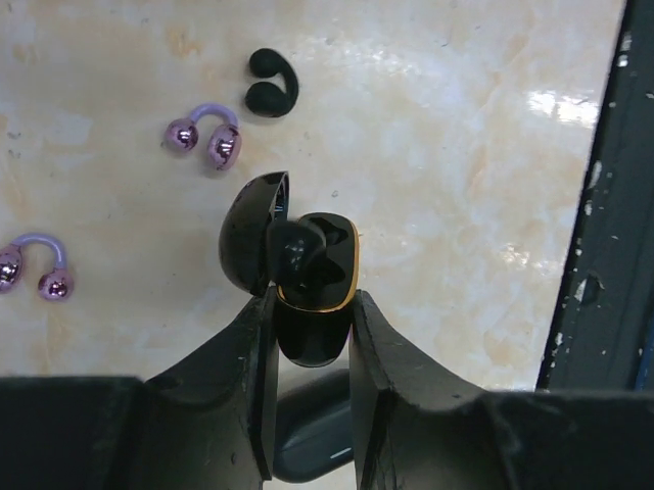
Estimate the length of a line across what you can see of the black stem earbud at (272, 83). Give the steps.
True size ~ 2.6 cm
Opposite edges: (269, 117), (276, 52)
Size in pixels = sqrt((276 - 269)**2 + (117 - 52)**2) = 65 px
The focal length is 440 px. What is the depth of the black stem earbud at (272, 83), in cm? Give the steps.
Distance = focal length * true size / size in pixels = 440 * 2.6 / 65 = 17.6 cm
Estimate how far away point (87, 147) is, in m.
0.17
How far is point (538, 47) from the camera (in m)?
0.21
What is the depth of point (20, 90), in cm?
16.6
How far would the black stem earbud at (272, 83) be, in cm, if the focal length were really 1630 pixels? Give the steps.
Distance = focal length * true size / size in pixels = 1630 * 2.6 / 65 = 65.2 cm
